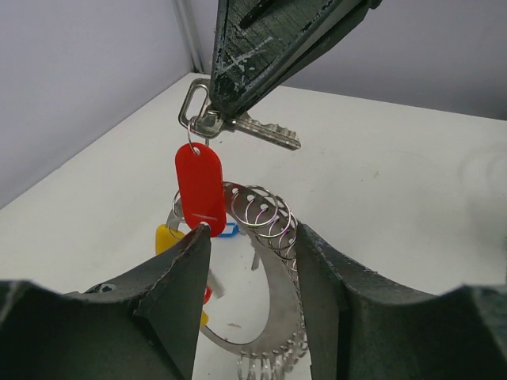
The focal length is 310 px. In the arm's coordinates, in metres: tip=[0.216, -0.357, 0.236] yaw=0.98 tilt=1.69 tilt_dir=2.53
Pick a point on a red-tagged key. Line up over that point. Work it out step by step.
Red-tagged key: at (198, 170)
Spot straight below the gripper: (283, 374)
Error right in the picture ~ -0.020 m
Error up in the picture ~ 0.006 m
Picture right, in the arm's axes = (cos(yaw), sin(yaw)) = (cos(0.98), sin(0.98)) = (0.557, 0.830)
Picture up, in the arm's axes = (-sin(yaw), cos(yaw)) = (-0.830, 0.557)
Move = error right * picture right + error up * picture up = -0.020 * (0.557, 0.830) + 0.006 * (-0.830, 0.557) = (-0.016, -0.013) m
Goal = tip + move = (0.216, -0.357) + (-0.016, -0.013) = (0.200, -0.370) m
Length of the move = sqrt((-0.016)**2 + (-0.013)**2) = 0.021 m
Lined up to begin with (within 0.02 m)? 0.021 >= 0.02, so no
